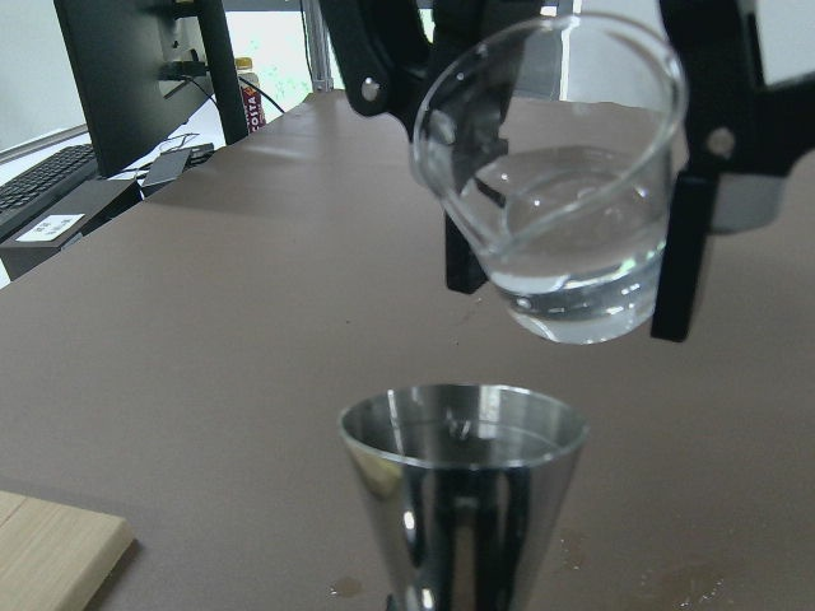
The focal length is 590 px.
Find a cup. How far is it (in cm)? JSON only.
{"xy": [544, 133], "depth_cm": 11.0}
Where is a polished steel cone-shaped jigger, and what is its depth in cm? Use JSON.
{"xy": [465, 467], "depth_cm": 9.3}
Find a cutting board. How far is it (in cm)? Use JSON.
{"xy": [60, 550], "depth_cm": 29.8}
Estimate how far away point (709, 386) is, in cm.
41.2
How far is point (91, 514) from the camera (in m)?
0.316
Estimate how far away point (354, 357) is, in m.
0.454
